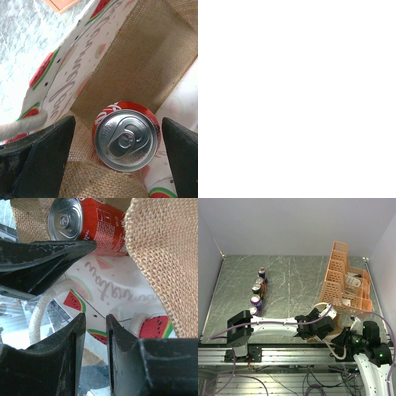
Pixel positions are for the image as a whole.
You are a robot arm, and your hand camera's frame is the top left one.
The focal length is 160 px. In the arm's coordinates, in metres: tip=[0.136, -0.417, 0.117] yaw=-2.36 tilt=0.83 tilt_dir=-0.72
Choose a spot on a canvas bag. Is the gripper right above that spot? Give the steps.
Canvas bag: pixel (140, 54)
Going straight down, the gripper lands at: (120, 120)
Gap right in the image ≈ 0.022 m
Gap up in the image ≈ 0.083 m
Image right, in the arm's axes = (cos(yaw), sin(yaw)) = (cos(-2.36), sin(-2.36)) = (-0.710, -0.704)
Image up, in the arm's axes = (-sin(yaw), cos(yaw)) = (0.704, -0.710)
Move = gap right · image right + gap up · image up = 0.022 · (-0.710, -0.704) + 0.083 · (0.704, -0.710) = (0.043, -0.074) m
Goal = tip + move = (0.136, -0.417) + (0.043, -0.074) = (0.179, -0.491) m
Length of the move = √(0.043² + (-0.074)²) = 0.086 m
Lined up (within 0.02 m)? 0.086 ≥ 0.02, so no
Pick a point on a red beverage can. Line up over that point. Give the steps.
Red beverage can: pixel (126, 135)
Going straight down, the gripper lands at: (120, 120)
Gap right in the image ≈ 0.006 m
Gap up in the image ≈ -0.011 m
Image right, in the arm's axes = (cos(yaw), sin(yaw)) = (cos(-2.36), sin(-2.36)) = (-0.710, -0.704)
Image up, in the arm's axes = (-sin(yaw), cos(yaw)) = (0.704, -0.710)
Move = gap right · image right + gap up · image up = 0.006 · (-0.710, -0.704) + (-0.011) · (0.704, -0.710) = (-0.012, 0.004) m
Goal = tip + move = (0.136, -0.417) + (-0.012, 0.004) = (0.124, -0.413) m
Length of the move = √((-0.012)² + 0.004²) = 0.013 m
Lined up before moving (within 0.02 m)? 0.013 < 0.02, so yes
